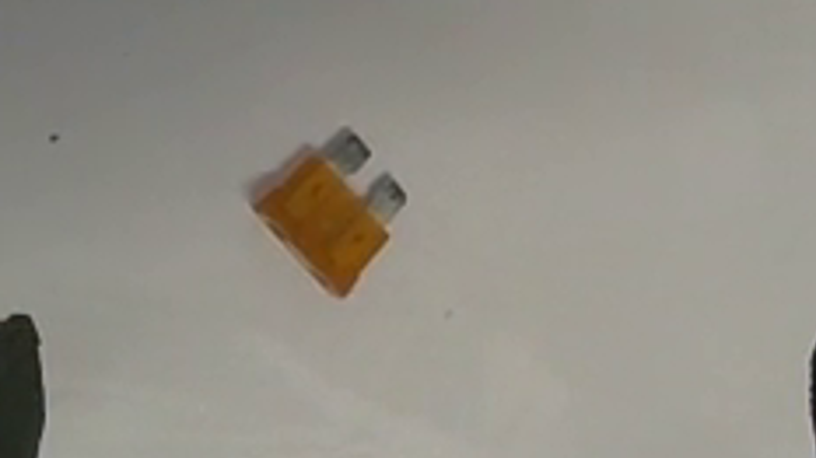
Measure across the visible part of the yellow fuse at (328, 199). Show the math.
Physical size ≈ 1.9 cm
Endpoints: (297, 163), (377, 255)
Size in pixels = √((377 - 297)² + (255 - 163)²) = 122 px
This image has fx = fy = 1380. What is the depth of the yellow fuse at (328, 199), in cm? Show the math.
Distance = focal length × physical size / size in pixels = 1380 × 1.9 / 122 = 21.5 cm
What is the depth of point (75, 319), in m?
0.19
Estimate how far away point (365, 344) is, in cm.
21.2
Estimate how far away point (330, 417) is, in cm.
21.1
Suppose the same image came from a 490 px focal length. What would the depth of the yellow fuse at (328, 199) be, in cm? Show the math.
Distance = focal length × physical size / size in pixels = 490 × 1.9 / 122 = 7.6 cm
